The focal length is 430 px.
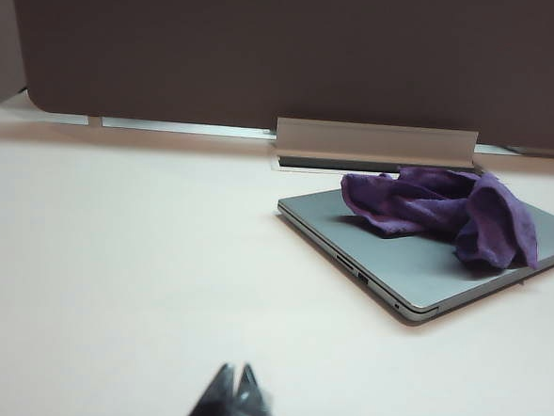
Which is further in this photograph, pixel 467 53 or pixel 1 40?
pixel 1 40

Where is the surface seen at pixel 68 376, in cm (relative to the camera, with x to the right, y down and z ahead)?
(-14.0, 11.2, 28.7)

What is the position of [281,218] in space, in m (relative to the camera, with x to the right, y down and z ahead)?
(0.006, 0.013, 0.521)

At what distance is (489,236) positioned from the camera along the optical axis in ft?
1.356

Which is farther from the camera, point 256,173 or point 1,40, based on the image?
point 1,40

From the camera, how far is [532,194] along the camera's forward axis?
0.679 metres

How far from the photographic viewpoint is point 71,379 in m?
0.285

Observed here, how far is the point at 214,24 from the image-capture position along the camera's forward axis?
0.683 metres

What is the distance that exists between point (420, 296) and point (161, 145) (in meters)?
0.499

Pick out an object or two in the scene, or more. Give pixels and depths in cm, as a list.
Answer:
- rag [445, 212]: 46.3 cm
- laptop [412, 265]: 41.5 cm

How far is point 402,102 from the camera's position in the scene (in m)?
0.767

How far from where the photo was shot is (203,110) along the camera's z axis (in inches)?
29.66

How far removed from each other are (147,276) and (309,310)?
15.1 centimetres

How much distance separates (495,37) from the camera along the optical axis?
2.360 feet

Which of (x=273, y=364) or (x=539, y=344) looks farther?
(x=539, y=344)

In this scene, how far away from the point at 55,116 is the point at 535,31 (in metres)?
0.855

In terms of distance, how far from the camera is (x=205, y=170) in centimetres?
63.2

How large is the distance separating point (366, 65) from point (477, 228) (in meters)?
0.409
